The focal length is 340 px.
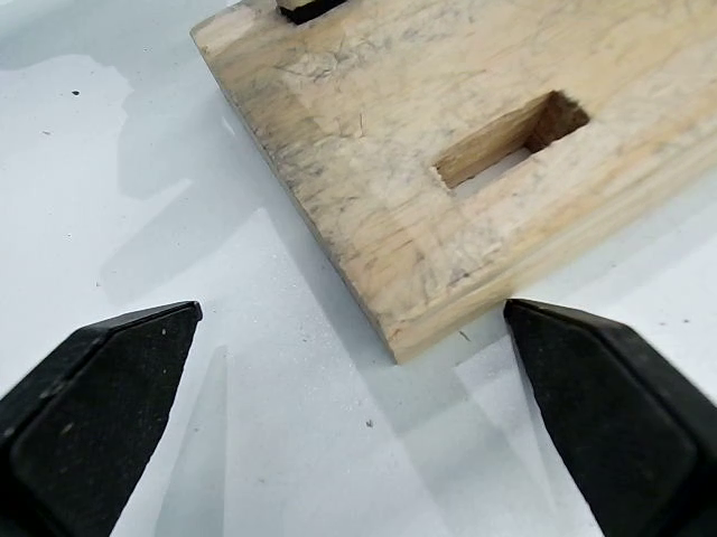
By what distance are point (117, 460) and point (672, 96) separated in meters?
0.144

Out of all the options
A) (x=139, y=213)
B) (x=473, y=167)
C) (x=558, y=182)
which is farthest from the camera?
(x=139, y=213)

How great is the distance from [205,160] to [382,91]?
0.257 feet

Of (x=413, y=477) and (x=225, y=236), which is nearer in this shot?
(x=413, y=477)

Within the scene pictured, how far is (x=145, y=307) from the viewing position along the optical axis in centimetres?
11.3

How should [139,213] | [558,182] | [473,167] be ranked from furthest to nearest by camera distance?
[139,213], [473,167], [558,182]

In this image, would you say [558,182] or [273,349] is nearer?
[558,182]

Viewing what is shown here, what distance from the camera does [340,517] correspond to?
8.1 centimetres

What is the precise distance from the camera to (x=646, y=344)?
6.0 centimetres

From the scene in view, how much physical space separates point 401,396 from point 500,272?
1.59 inches

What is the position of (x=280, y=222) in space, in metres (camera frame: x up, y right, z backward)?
(0.023, -0.026, -0.117)

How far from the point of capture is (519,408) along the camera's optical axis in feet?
0.278

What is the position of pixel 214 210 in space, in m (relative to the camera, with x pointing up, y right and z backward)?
(0.029, -0.051, -0.124)

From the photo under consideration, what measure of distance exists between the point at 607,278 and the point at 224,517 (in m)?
0.117

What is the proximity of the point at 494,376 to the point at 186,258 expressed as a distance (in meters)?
0.105

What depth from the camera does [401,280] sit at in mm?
74

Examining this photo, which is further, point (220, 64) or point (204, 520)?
point (220, 64)

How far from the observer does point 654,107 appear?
78 mm

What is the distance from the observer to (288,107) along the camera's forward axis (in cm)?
9.9

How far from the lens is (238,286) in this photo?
11.0 cm

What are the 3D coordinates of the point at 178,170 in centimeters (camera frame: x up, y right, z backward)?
(4.7, -7.0, -13.5)

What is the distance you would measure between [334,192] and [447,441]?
0.226 feet

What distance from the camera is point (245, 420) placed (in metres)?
0.094
